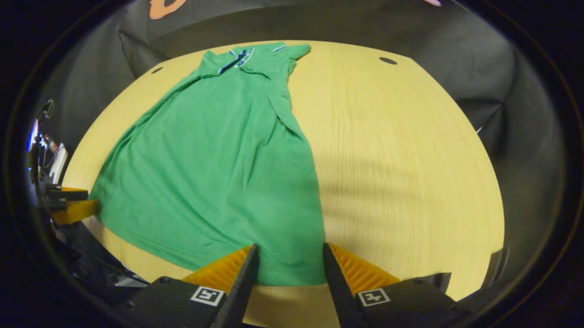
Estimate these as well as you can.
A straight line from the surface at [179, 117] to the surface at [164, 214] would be 7.0 inches long.
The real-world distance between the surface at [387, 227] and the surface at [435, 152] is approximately 5.9 inches.
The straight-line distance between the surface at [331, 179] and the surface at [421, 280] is 5.3 inches.
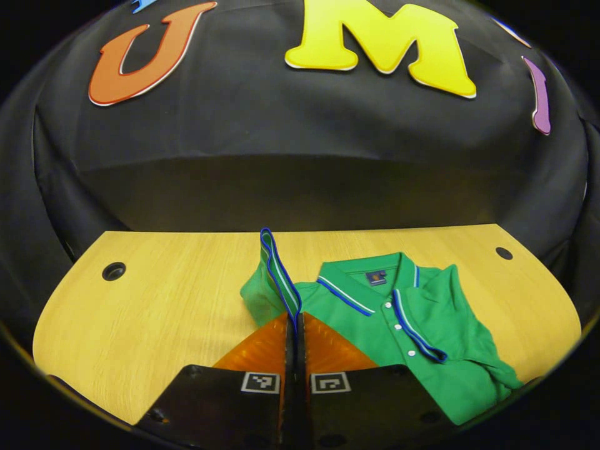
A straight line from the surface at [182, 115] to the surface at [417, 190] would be 15.6 inches long.
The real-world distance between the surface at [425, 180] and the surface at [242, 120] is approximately 12.6 inches.
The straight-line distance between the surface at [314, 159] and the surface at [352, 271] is 7.3 inches.
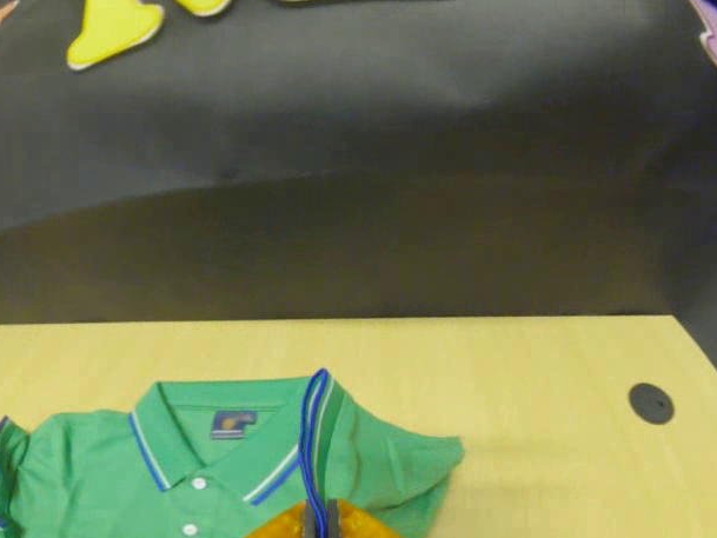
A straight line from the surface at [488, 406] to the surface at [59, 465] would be 14.4 inches long.
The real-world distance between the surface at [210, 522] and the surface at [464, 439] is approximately 7.6 inches.
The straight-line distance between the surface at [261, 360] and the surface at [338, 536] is 10.0 inches.
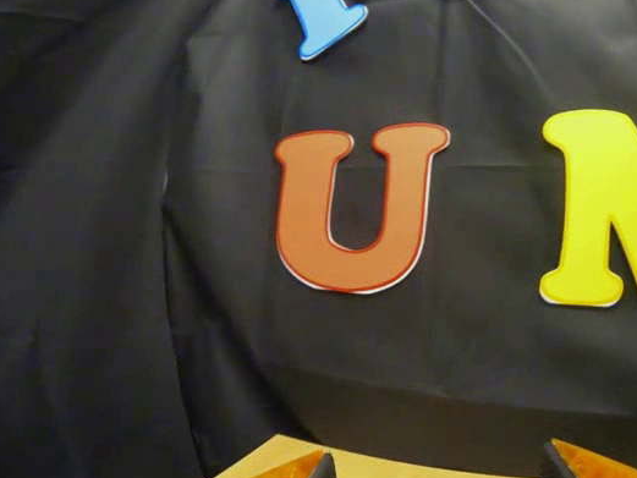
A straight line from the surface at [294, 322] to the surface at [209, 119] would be 15.8 inches long.
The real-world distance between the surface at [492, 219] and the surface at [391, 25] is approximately 13.0 inches.
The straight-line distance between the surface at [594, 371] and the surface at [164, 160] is 31.2 inches.
